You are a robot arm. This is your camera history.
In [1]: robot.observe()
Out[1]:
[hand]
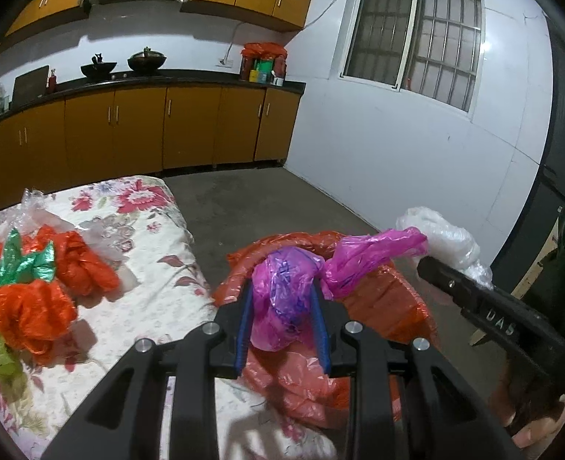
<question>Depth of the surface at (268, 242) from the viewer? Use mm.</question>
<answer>333 mm</answer>
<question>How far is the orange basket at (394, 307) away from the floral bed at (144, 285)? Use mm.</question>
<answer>353 mm</answer>
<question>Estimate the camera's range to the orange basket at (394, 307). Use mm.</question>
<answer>313 mm</answer>
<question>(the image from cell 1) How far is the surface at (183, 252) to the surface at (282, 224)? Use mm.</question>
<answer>1071 mm</answer>
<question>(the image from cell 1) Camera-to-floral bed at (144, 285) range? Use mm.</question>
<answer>216 mm</answer>
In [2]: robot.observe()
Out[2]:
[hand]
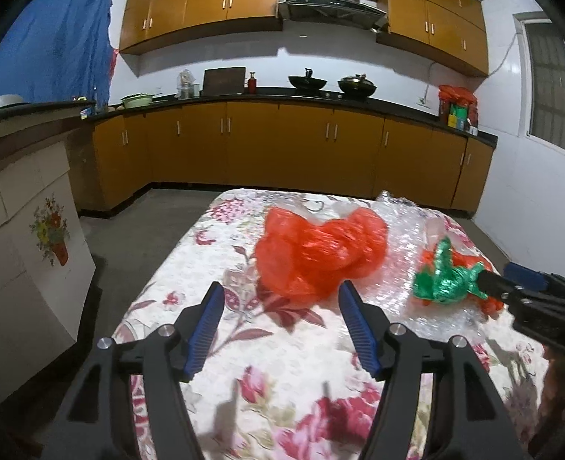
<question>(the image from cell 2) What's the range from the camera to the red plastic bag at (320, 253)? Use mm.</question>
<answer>210 mm</answer>
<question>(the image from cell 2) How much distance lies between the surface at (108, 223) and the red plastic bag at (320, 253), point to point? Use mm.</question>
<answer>1718 mm</answer>
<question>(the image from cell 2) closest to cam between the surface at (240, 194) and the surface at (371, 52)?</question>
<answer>the surface at (240, 194)</answer>
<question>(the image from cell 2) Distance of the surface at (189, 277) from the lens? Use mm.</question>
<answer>253 mm</answer>
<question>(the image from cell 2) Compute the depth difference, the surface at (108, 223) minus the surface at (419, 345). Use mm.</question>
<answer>1250 mm</answer>
